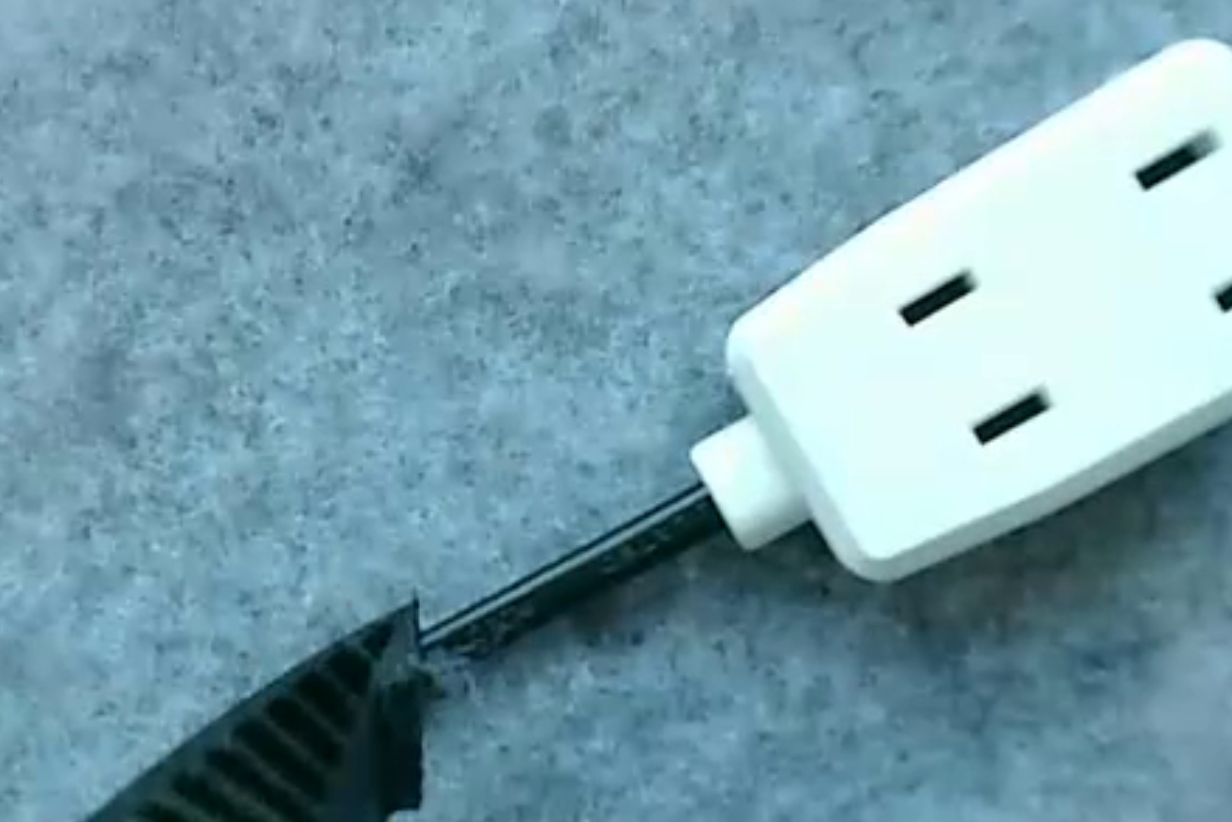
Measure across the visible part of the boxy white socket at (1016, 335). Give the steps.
True size ~ 2.9 cm
Opposite edges: (930, 190), (1105, 483)
Size in pixels = sqrt((1105 - 930)**2 + (483 - 190)**2) = 341 px
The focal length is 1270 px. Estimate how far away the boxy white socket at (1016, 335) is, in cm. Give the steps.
Depth = focal length * true size / size in pixels = 1270 * 2.9 / 341 = 10.8 cm
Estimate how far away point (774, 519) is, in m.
0.119
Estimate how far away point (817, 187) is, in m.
0.129
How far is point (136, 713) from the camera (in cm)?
13.8
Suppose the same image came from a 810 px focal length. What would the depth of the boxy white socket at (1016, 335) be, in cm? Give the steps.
Depth = focal length * true size / size in pixels = 810 * 2.9 / 341 = 6.9 cm
